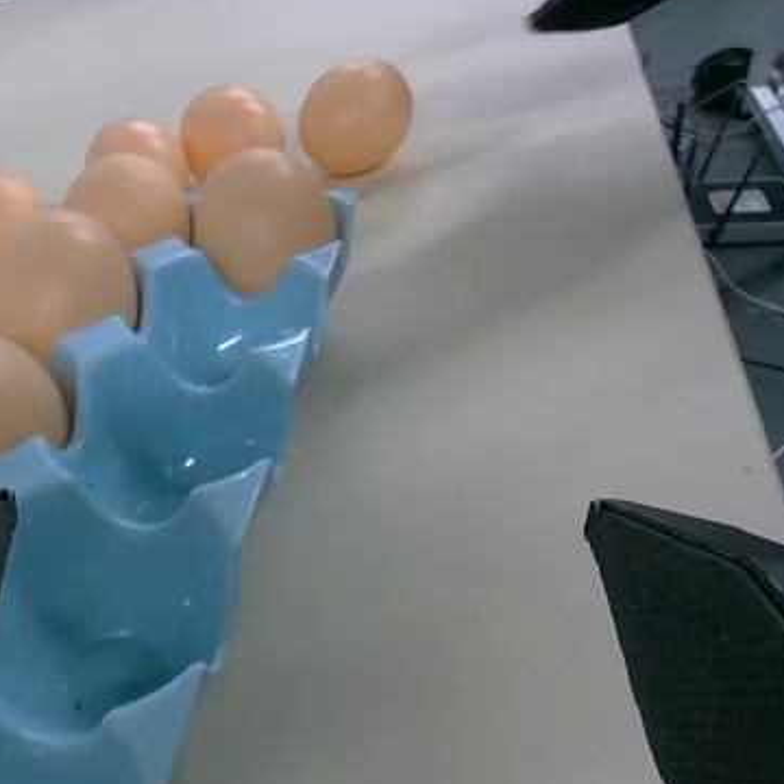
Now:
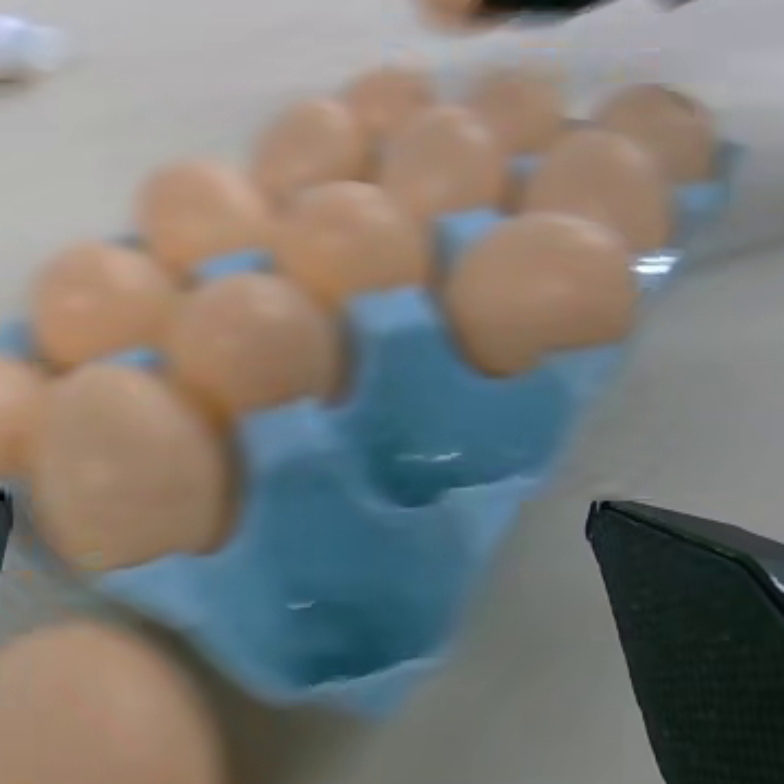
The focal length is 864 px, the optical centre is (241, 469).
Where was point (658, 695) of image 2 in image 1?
on the gripper
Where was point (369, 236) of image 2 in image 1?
out of view
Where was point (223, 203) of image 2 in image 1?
out of view
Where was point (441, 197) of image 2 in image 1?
[61, 313]
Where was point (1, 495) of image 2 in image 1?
on the gripper
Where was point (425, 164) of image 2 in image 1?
[35, 281]
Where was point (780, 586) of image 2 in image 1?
on the gripper
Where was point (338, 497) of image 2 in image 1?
out of view
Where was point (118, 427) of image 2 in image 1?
out of view
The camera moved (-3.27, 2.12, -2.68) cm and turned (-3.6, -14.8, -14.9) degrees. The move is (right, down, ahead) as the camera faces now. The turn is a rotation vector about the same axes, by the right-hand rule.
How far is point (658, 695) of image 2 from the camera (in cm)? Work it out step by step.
In image 1: it moves with the camera, so can't triangulate
Estimated depth: about 8.8 cm
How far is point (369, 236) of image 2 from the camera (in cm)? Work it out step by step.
In image 1: out of view, so can't triangulate
Estimated depth: about 21.2 cm
